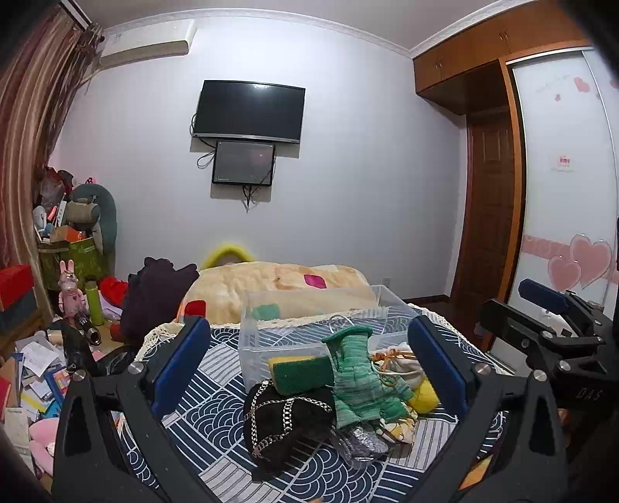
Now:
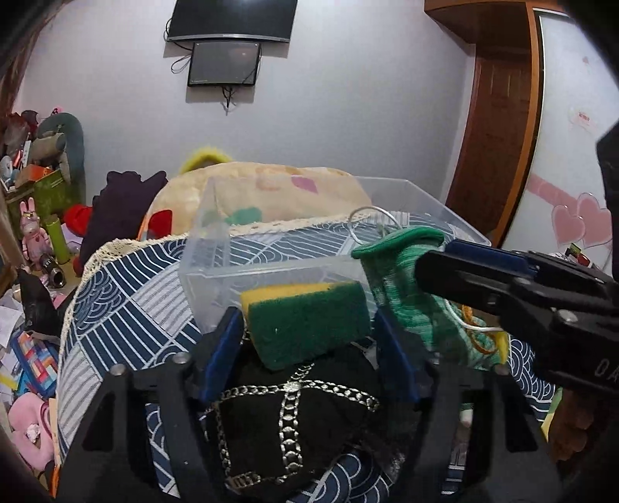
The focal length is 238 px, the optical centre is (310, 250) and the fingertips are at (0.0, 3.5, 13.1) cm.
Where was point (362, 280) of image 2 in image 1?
[329, 354]
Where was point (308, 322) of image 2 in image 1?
[302, 375]
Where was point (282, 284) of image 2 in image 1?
[290, 355]
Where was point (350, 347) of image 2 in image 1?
[323, 387]
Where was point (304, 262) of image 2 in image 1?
[304, 345]
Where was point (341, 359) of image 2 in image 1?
[318, 393]
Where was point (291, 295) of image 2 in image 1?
[293, 360]
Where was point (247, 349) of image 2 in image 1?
[270, 387]
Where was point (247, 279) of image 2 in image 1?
[272, 353]
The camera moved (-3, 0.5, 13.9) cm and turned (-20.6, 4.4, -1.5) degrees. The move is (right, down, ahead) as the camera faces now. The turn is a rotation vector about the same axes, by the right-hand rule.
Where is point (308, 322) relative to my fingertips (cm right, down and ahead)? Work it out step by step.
In image 1: (302, 375)
Lens distortion: too large to triangulate
Depth by eye: about 11.1 cm
Right of the camera = (x - centre x) * depth / focal length = (308 - 310) * 11.1 / 238 = -0.1 cm
Down from the camera = (y - centre y) * depth / focal length = (322 - 250) * 11.1 / 238 = 3.4 cm
From the fingertips = (right, down, depth) - fingertips = (-0.1, 3.4, 11.1) - (0.0, 3.5, 13.1) = (-0.1, -0.1, -2.0) cm
Is that point where the fingertips would close? yes
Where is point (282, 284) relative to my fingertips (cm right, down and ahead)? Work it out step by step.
In image 1: (290, 355)
Lens distortion: too large to triangulate
Depth by eye: about 12.7 cm
Right of the camera = (x - centre x) * depth / focal length = (282 - 310) * 12.7 / 238 = -1.5 cm
Down from the camera = (y - centre y) * depth / focal length = (284 - 250) * 12.7 / 238 = 1.8 cm
From the fingertips = (right, down, depth) - fingertips = (-1.5, 1.8, 12.7) - (0.0, 3.5, 13.1) = (-1.5, -1.7, -0.4) cm
Is that point where the fingertips would close? maybe
